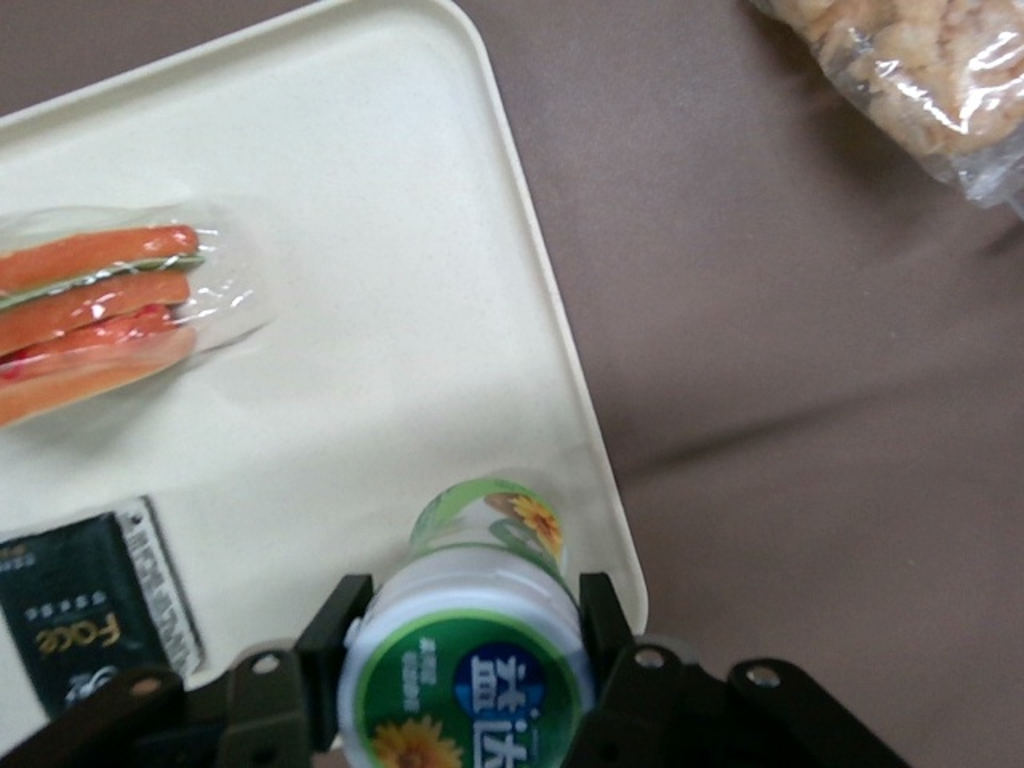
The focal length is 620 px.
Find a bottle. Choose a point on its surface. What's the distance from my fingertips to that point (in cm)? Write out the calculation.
Where the fingertips would meet: at (480, 596), depth: about 15.5 cm
Bottle: at (472, 642), depth: about 12.2 cm
Ahead = object depth - fingertip depth = 12.2 - 15.5 = -3.3 cm
Right of the fingertips: about 0.1 cm
Down from the fingertips: about -0.2 cm
Distance = sqrt(ahead^2 + right^2 + down^2) = sqrt((-3.3)^2 + 0.1^2 + (-0.2)^2) = 3.3 cm
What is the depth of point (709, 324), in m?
0.230
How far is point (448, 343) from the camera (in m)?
0.234
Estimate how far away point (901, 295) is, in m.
0.224
